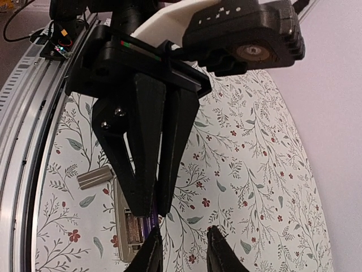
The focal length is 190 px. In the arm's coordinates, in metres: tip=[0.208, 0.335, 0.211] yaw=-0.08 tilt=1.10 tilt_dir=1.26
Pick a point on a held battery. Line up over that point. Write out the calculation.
Held battery: at (148, 217)
Going straight down, the gripper lands at: (132, 244)
Error right in the image ≈ -0.016 m (measured parallel to the ground, though from here the point appears right of the landing spot)
Error up in the image ≈ 0.011 m
Image right, in the arm's axes = (cos(yaw), sin(yaw)) = (cos(-0.08), sin(-0.08)) = (0.997, -0.080)
Image up, in the arm's axes = (-sin(yaw), cos(yaw)) = (0.080, 0.997)
Move = error right × image right + error up × image up = -0.016 × (0.997, -0.080) + 0.011 × (0.080, 0.997) = (-0.015, 0.012) m
New position = tip + move = (0.208, 0.335) + (-0.015, 0.012) = (0.193, 0.347) m
Distance to move = √((-0.015)² + 0.012²) = 0.019 m
Lined up already (within 0.02 m)? 0.019 < 0.02, so yes
